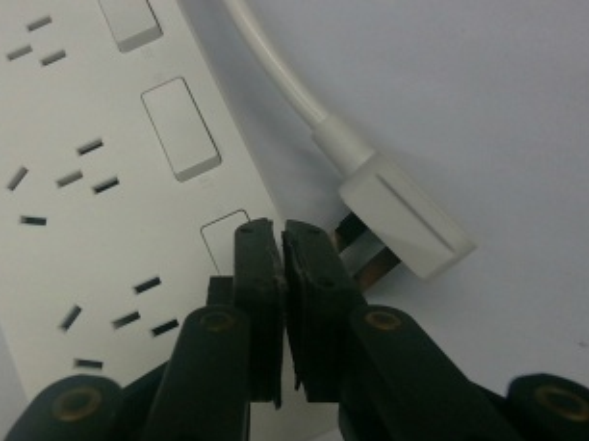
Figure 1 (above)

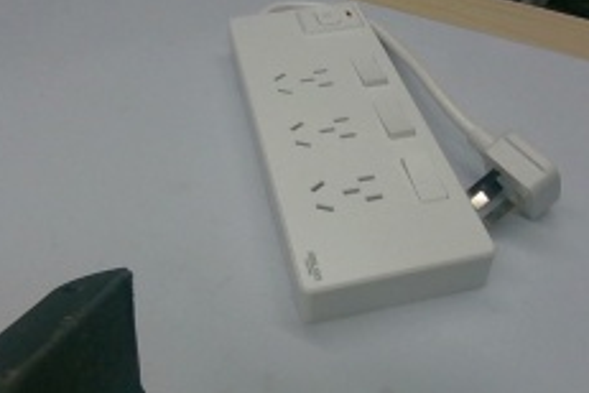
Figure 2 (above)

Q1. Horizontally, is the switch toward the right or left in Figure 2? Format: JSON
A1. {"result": "right"}

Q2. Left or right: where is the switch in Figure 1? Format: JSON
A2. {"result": "left"}

